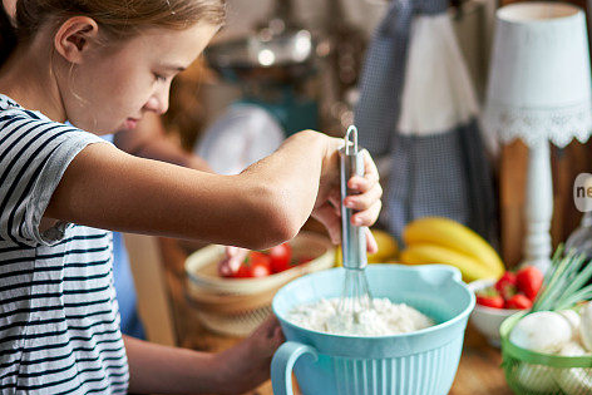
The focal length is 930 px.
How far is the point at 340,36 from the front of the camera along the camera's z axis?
2.70 metres

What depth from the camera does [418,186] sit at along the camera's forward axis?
159cm

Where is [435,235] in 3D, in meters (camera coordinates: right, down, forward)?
(0.22, 0.06, 1.44)

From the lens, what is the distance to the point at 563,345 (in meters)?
1.07

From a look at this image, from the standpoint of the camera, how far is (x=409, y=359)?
0.99 m

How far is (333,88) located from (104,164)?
71.3 inches

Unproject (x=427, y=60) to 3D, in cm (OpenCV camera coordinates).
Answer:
(22, -23, 155)

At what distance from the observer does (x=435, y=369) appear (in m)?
1.01

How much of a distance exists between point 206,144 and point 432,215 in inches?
24.3

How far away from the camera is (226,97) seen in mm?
2663

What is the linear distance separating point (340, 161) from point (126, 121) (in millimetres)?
226

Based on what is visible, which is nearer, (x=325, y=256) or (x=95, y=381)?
(x=95, y=381)

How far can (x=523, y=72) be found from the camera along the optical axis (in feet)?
4.25

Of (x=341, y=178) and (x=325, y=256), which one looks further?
(x=325, y=256)

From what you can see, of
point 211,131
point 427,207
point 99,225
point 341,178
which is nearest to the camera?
point 99,225

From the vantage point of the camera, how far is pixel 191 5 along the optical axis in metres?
0.91

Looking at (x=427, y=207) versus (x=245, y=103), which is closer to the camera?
(x=427, y=207)

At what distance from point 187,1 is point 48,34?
0.46ft

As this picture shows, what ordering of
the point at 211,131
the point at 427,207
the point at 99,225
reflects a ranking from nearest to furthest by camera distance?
the point at 99,225 → the point at 427,207 → the point at 211,131

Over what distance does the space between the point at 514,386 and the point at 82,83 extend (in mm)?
613

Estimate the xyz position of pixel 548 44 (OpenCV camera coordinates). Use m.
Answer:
(0.35, -0.21, 1.27)

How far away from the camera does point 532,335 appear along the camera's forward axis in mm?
1068

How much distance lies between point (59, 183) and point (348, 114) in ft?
4.64
